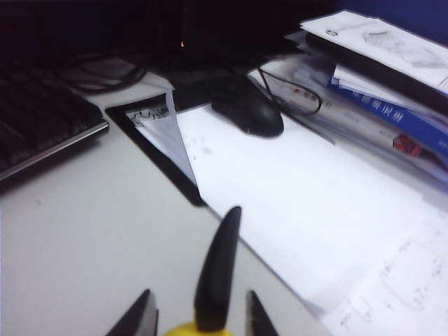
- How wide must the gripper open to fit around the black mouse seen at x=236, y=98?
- 0.059 meters.
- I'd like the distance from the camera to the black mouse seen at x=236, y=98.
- 0.442 meters.
